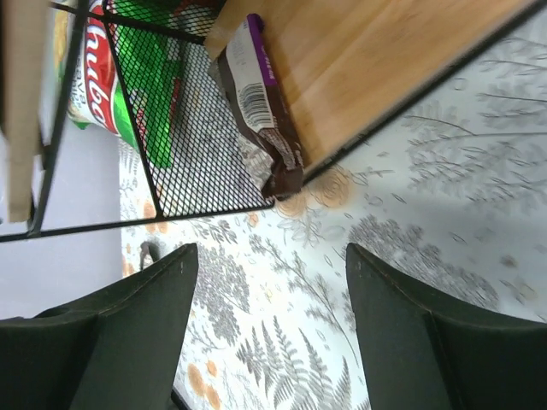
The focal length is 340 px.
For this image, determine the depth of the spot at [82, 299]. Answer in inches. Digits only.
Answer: 3.4
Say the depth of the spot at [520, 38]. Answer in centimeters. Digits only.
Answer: 13.9
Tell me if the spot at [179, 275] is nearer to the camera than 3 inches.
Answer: no
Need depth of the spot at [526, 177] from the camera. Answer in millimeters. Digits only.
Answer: 143
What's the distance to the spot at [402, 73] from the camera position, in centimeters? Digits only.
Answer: 16.3
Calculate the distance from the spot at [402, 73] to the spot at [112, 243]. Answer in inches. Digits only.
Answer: 22.4
